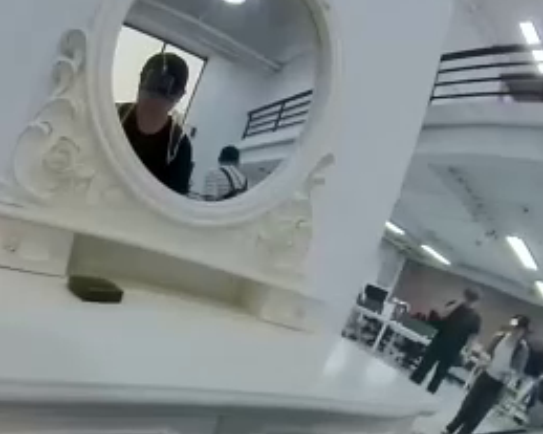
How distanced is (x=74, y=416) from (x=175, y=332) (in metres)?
0.189

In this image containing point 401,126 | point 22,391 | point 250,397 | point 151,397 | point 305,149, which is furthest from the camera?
point 401,126

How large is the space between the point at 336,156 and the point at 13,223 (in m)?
0.713

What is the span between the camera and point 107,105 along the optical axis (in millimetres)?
534

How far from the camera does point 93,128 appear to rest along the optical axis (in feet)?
1.726

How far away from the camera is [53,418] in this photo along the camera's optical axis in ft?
0.605

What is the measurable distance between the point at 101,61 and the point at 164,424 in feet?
1.920

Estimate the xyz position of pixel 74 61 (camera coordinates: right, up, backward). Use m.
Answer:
(-0.322, 0.291, -0.499)

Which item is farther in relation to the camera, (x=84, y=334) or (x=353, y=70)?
(x=353, y=70)

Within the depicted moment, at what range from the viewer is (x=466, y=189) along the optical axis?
3.867 metres

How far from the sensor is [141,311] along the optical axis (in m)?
0.409

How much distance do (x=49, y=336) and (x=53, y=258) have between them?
0.203 metres

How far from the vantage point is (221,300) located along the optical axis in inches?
25.28

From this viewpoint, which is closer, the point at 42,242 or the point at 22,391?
the point at 22,391

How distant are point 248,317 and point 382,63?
30.83 inches

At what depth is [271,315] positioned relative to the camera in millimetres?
635

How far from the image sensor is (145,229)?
0.589 m

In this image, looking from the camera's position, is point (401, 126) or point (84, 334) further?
point (401, 126)

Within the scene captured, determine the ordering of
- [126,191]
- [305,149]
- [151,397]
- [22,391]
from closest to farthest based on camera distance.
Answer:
[22,391] < [151,397] < [126,191] < [305,149]

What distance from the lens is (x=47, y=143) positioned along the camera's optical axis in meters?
0.485

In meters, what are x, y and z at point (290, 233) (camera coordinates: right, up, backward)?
(0.045, -0.039, -0.769)

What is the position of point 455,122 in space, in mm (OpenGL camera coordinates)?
(1725, 970, -2971)

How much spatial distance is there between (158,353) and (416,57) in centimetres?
111.0
